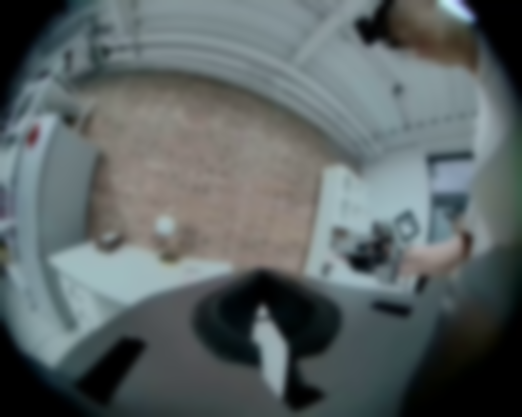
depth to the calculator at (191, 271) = 71.2 centimetres
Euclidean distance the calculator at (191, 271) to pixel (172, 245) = 32.5 centimetres
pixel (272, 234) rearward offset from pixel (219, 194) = 20.5 centimetres
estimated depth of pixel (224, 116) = 96.9 centimetres
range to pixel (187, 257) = 90.9 centimetres
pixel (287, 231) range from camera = 127.2 centimetres
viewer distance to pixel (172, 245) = 85.8 centimetres
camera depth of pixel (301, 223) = 134.1 centimetres
